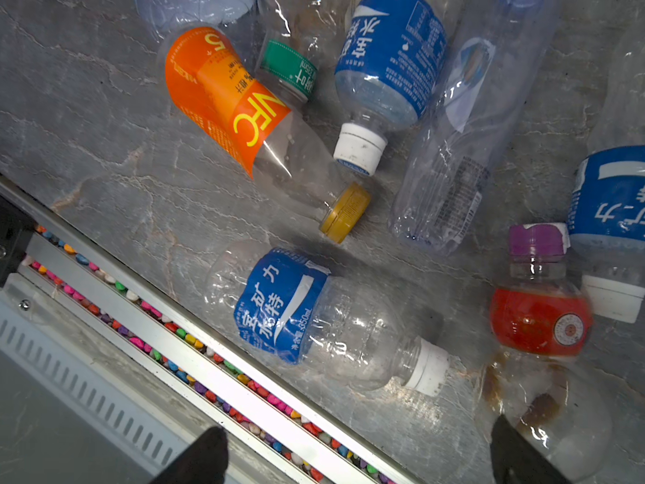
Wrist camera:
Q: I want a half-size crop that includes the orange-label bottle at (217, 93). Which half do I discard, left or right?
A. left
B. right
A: B.
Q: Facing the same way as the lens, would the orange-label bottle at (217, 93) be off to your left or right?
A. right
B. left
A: B.
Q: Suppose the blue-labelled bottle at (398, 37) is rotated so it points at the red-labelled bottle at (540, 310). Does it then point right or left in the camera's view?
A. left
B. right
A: B.
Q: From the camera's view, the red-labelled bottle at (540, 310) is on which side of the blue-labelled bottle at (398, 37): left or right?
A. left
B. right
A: B.
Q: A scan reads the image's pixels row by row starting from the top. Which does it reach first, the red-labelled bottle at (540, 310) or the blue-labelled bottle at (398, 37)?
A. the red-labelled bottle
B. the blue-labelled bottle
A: B.
